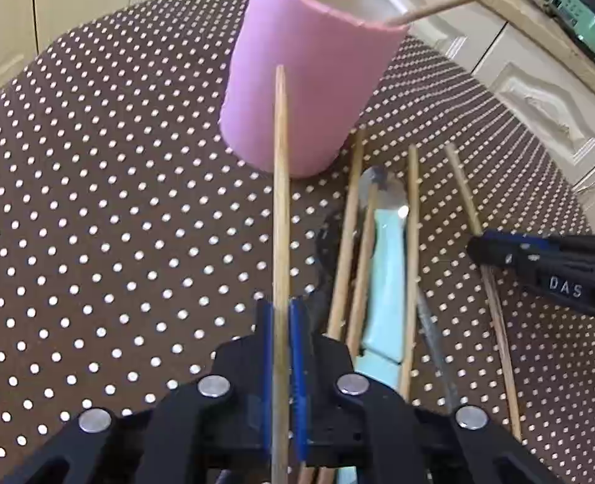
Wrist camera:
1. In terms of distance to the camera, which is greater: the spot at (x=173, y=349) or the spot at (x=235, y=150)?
the spot at (x=235, y=150)
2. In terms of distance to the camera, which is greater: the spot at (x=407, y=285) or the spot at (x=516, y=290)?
the spot at (x=516, y=290)
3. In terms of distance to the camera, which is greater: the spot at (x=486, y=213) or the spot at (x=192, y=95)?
the spot at (x=486, y=213)
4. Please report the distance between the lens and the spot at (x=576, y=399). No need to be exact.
roughly 0.22m
